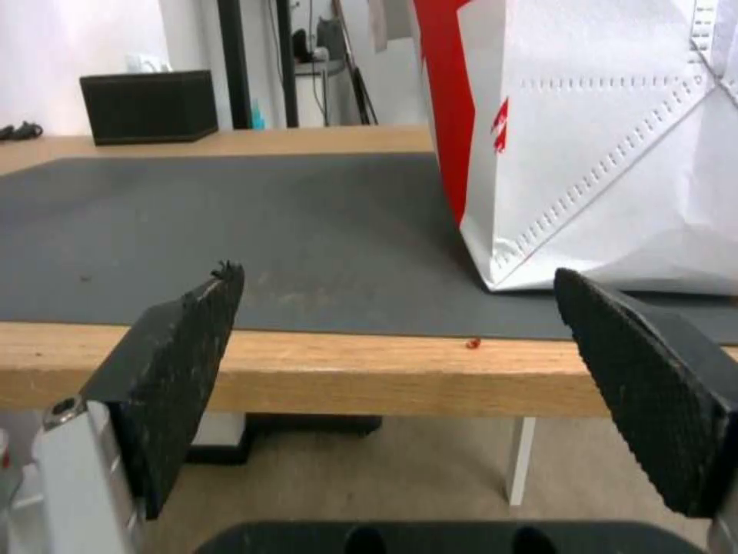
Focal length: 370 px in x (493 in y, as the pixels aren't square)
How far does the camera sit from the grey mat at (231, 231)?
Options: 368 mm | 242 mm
368 mm
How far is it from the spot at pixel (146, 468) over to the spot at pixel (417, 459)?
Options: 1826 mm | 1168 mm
1168 mm
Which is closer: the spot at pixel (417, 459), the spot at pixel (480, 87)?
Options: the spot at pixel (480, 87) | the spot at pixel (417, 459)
the spot at pixel (480, 87)
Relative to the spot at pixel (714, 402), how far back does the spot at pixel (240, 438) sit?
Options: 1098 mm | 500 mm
1098 mm
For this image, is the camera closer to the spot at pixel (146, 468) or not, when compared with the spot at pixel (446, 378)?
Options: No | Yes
Yes
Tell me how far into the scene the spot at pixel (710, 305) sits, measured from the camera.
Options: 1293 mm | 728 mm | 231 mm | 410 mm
231 mm
